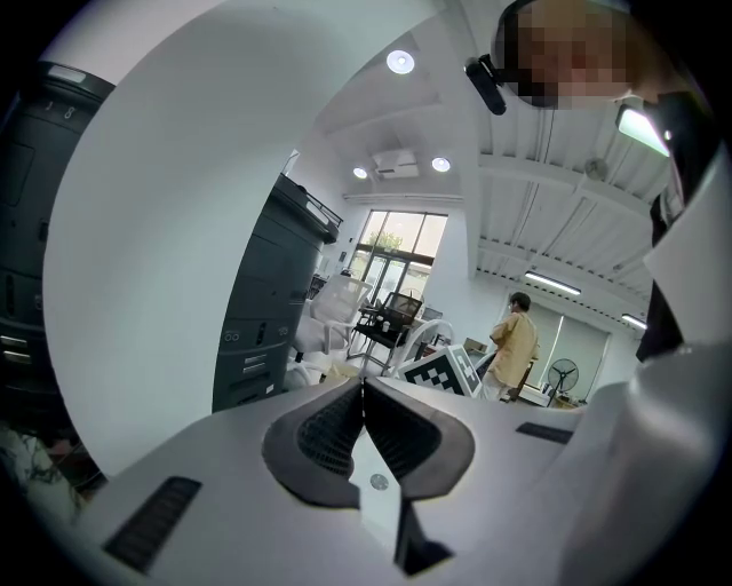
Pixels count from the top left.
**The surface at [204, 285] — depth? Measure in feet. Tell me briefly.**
Around 0.5ft.

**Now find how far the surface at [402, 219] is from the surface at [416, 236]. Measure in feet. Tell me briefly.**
2.9ft or so.

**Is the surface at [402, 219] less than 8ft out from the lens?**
No.

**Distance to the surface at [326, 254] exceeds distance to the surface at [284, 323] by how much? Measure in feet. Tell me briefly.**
Something like 20.0ft.

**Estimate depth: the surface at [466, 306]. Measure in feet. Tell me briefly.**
About 13.6ft from the camera.

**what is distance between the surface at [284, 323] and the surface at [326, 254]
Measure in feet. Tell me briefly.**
Best guess: 21.1ft.

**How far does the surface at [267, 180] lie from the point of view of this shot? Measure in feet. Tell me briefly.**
About 0.5ft from the camera.

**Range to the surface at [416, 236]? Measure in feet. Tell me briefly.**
I'd say 16.8ft.

